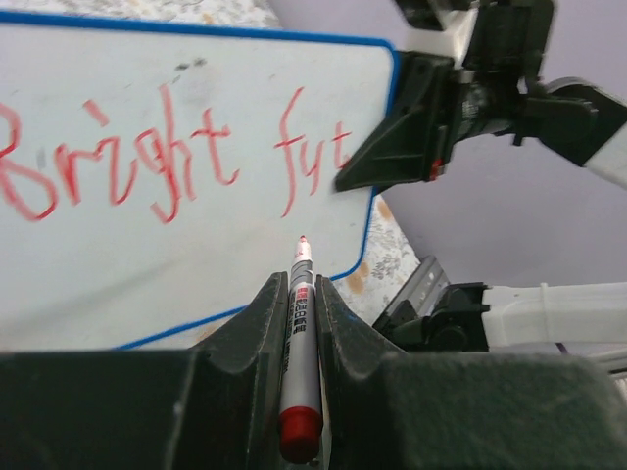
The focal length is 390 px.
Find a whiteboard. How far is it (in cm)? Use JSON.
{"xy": [172, 154], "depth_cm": 25.6}
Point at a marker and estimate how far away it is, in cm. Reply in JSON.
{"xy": [301, 401], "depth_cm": 8.5}
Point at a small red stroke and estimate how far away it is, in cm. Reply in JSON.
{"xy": [92, 108], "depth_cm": 22.0}
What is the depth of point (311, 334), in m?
0.109
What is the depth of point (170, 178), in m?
0.263
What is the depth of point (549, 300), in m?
0.424
